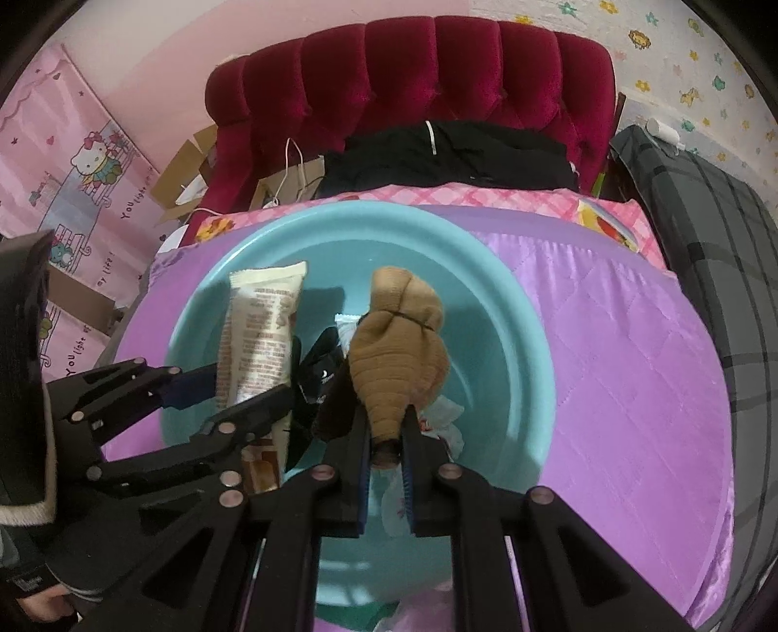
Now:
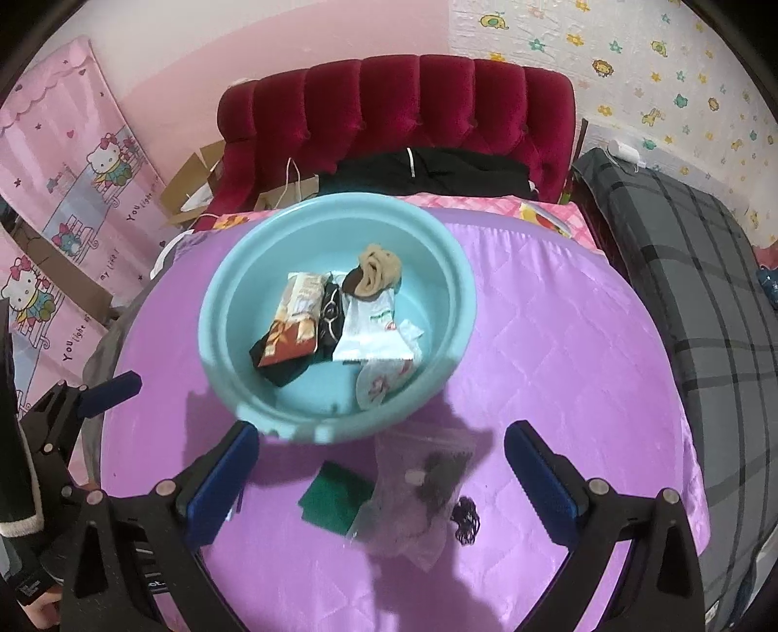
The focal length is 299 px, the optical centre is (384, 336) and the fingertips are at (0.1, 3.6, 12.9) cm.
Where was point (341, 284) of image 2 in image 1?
[349, 341]
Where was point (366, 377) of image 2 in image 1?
[395, 495]
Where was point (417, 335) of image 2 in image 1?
[455, 416]
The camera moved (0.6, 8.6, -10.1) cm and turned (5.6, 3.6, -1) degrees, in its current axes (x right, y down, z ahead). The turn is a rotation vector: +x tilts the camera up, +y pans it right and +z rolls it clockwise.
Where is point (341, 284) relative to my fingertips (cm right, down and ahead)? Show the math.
Same point in image 1: (349, 341)
Lens distortion: small
Corrected for the turn = (349, 341) rotated by (-5.6, -3.6, 1) degrees = (329, 370)
Parallax in y = 370 - 284 = 86 px
Pixels from centre = 370 - 336 = 34 px
Depth = (focal length * move down - pixels from centre * move ahead) / parallax = (299 * 8.6 - 34 * (-10.1)) / 86 = (2571.4 - (-343.4)) / 86 = 2914.8 / 86 = 33.9 cm
Right of the camera = (x - centre x) * depth / focal length = (341 - 384) * 33.9 / 299 = -4.9 cm
Down from the camera = (y - centre y) * depth / focal length = (284 - 336) * 33.9 / 299 = -5.9 cm
From the fingertips = (right, down, depth) - fingertips = (-4.9, -5.9, 33.9) - (0.1, 3.6, 12.9) = (-5.0, -9.5, 21.0) cm
Would closing now pinch that exact spot? no
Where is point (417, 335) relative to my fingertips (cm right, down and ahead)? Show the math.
Same point in image 1: (455, 416)
Lens distortion: small
Corrected for the turn = (455, 416) rotated by (-5.6, -3.6, 1) degrees = (436, 448)
Parallax in y = 448 - 335 = 113 px
Pixels from centre = 448 - 336 = 112 px
Depth = (focal length * move down - pixels from centre * move ahead) / parallax = (299 * 8.6 - 112 * (-10.1)) / 113 = (2571.4 - (-1131.2)) / 113 = 3702.6 / 113 = 32.8 cm
Right of the camera = (x - centre x) * depth / focal length = (417 - 384) * 32.8 / 299 = 3.6 cm
Down from the camera = (y - centre y) * depth / focal length = (335 - 336) * 32.8 / 299 = -0.1 cm
From the fingertips = (right, down, depth) - fingertips = (3.6, -0.1, 32.8) - (0.1, 3.6, 12.9) = (3.5, -3.7, 19.9) cm
Would closing now pinch that exact spot? no
